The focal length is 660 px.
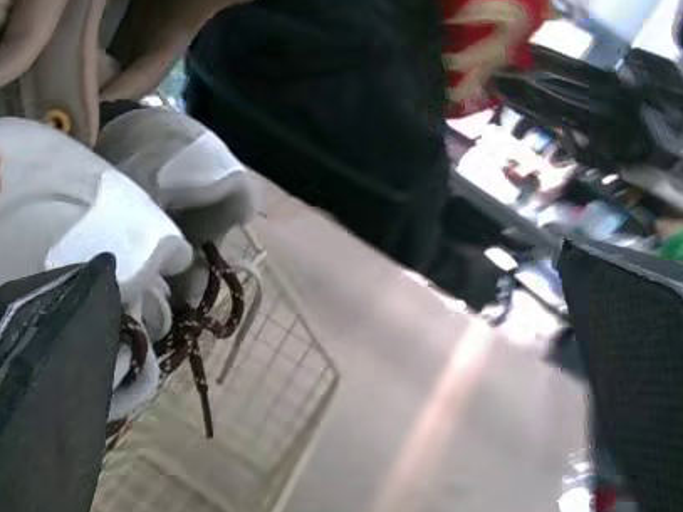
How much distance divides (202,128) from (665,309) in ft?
0.577

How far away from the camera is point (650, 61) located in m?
0.309

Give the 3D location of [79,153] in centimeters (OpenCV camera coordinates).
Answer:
(-6.2, -2.4, 15.2)

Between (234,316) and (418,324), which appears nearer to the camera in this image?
(234,316)

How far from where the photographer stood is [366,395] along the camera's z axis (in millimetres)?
522

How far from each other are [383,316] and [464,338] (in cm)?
10.2

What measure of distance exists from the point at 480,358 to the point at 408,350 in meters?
0.099

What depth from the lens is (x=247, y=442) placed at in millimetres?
411

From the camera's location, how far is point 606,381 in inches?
3.69

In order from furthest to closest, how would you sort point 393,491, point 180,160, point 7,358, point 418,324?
1. point 418,324
2. point 393,491
3. point 180,160
4. point 7,358

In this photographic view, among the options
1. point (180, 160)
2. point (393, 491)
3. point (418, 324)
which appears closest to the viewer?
point (180, 160)

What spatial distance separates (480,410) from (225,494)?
29.0cm

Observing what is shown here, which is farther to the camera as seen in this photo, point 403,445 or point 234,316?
point 403,445

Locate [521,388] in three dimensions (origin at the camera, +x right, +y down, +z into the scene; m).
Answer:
(0.172, 0.127, 0.664)

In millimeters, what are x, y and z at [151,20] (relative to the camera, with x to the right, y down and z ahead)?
(-72, -90, 245)

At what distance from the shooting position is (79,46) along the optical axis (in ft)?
0.637

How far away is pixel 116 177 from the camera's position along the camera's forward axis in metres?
0.153

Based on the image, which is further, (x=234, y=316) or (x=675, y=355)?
(x=234, y=316)

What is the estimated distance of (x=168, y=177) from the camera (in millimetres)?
209

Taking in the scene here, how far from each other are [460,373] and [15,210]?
538 millimetres

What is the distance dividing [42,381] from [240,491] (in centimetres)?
33.4

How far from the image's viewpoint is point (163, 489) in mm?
346

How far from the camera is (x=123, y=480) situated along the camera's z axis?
335 millimetres
